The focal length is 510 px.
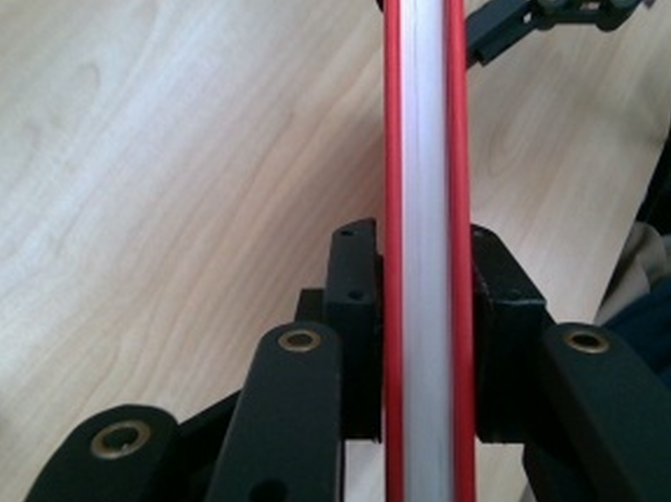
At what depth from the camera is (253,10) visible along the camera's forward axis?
29.9cm

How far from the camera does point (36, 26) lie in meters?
0.257

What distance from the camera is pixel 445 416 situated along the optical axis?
7.9cm

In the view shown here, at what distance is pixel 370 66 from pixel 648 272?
0.965ft

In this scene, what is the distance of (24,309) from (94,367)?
4.1 centimetres

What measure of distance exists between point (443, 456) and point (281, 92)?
0.258 meters

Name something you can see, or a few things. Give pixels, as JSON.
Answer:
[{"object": "book", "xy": [426, 150]}]

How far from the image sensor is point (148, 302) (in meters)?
0.258

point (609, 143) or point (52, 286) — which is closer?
point (52, 286)

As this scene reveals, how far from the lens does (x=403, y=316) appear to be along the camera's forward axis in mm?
80

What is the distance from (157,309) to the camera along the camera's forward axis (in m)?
0.260

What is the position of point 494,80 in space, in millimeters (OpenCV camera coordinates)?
(113, -121, 354)

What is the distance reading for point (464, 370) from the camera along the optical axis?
7.9 cm

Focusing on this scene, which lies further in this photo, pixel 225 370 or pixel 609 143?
pixel 609 143

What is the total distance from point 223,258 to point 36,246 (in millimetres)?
86

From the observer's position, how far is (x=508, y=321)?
3.08 inches

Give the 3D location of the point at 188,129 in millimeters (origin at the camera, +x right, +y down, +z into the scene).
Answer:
(-79, -65, 277)

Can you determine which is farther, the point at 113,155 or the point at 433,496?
the point at 113,155
